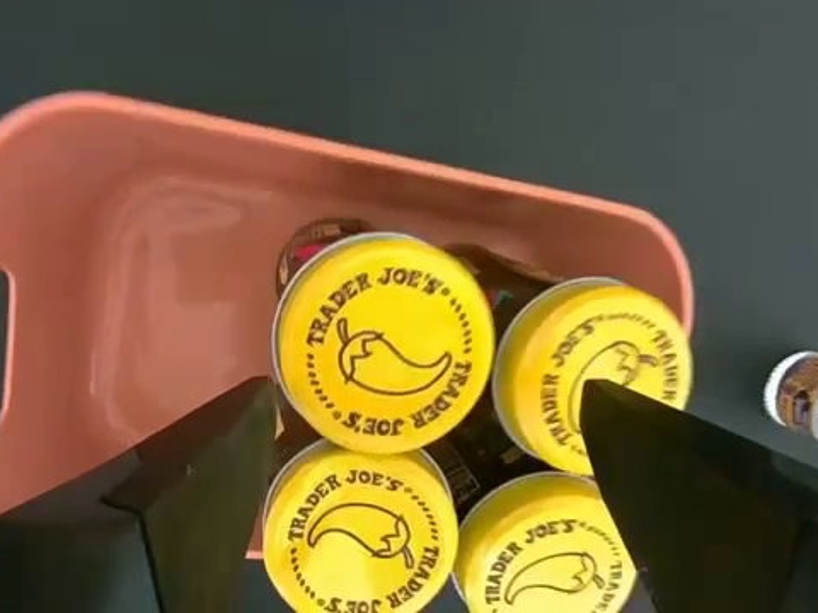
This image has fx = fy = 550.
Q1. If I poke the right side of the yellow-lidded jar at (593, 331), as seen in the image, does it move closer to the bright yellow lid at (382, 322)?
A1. yes

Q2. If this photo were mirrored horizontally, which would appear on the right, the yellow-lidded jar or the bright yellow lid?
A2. the bright yellow lid

